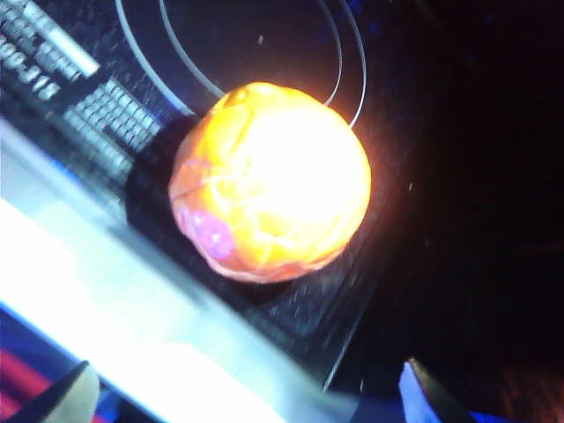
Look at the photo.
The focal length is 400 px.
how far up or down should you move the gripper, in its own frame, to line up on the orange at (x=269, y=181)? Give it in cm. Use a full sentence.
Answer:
You'd move 2cm up.
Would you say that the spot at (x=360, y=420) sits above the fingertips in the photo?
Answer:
No.
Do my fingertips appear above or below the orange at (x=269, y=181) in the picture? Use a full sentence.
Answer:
In the picture, the fingertips are below the orange at (x=269, y=181).
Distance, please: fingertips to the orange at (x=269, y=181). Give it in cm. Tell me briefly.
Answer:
Distance from the fingertips to the orange at (x=269, y=181): 6cm.
